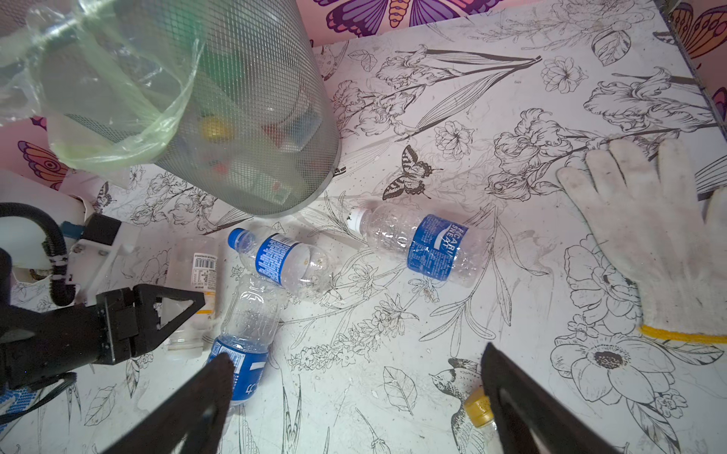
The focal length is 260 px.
With the camera turned upside down around its lens axis, which side of the white work glove seen at (648,236) would the white-capped bottle seen at (425,246) be on, left or right?
right

If the robot grabbed the white work glove seen at (648,236) when it meant to grab the held bottle seen at (194,275), did it err to the left or right?
right

Which edge of the image, left or right, should be trimmed inward to remove the held bottle seen at (194,275) while keeping the white-capped bottle seen at (425,246)?
left

